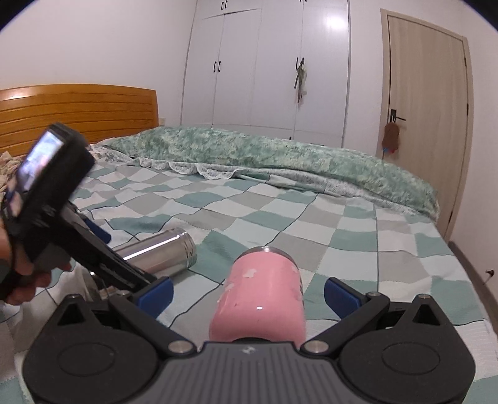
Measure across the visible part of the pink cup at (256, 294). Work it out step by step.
Actual span ≈ 6.8 cm
Edge pixels: (223, 292), (302, 298)
Span in the image = sqrt((302 - 223)^2 + (298 - 292)^2) = 79 px
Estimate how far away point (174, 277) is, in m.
0.305
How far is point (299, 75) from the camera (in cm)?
171.5
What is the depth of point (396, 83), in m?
1.409
